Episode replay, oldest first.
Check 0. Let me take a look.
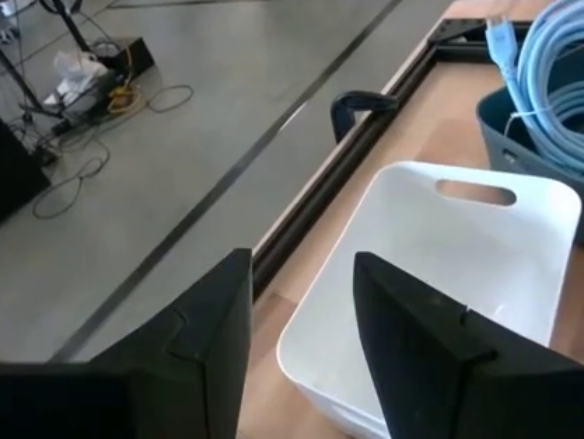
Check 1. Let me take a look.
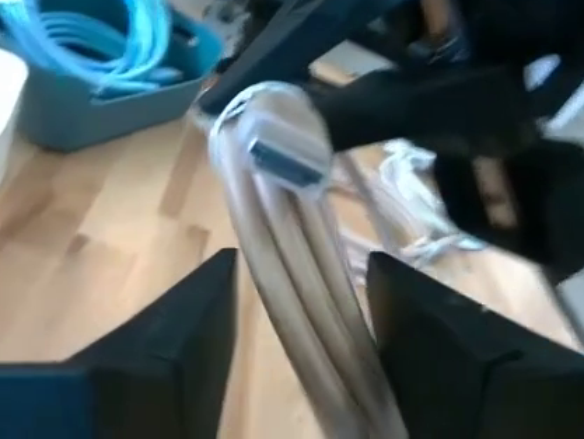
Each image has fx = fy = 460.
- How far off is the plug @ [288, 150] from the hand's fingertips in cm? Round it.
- It's 3 centimeters.
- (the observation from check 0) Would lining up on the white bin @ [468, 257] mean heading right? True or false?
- true
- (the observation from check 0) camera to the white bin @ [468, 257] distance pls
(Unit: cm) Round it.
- About 37 centimeters from the camera.
